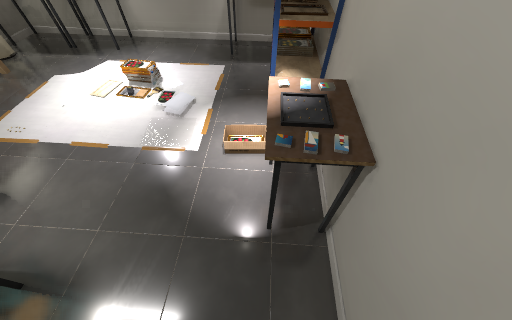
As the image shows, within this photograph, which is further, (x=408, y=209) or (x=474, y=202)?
(x=408, y=209)

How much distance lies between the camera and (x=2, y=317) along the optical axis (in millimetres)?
1213

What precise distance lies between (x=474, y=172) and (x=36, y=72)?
424.9 cm

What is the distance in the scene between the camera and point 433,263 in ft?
1.962

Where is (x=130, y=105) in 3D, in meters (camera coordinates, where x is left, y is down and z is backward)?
(1.383, -0.601, -2.429)

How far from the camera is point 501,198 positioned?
43.8cm

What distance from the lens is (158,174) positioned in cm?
184.0

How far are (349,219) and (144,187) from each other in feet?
4.948

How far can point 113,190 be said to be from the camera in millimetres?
1737

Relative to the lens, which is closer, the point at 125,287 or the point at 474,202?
the point at 474,202

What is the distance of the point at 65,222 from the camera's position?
1.565 meters

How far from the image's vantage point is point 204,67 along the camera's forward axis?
9.764 feet

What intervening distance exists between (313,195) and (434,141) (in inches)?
45.51

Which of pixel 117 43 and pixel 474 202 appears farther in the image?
pixel 117 43

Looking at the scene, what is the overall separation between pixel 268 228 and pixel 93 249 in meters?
1.164

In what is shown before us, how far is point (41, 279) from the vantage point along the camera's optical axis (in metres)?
1.334

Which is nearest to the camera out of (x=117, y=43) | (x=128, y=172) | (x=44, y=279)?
(x=44, y=279)

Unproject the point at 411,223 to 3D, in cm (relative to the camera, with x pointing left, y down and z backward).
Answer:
(-49.0, 20.0, -69.4)

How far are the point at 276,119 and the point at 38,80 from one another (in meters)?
3.349

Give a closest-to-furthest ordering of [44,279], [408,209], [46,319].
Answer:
1. [408,209]
2. [46,319]
3. [44,279]

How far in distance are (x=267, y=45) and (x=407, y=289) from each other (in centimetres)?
352.3

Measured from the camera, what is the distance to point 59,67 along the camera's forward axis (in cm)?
294.2

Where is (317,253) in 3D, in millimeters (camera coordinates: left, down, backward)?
(-404, 614, -1447)
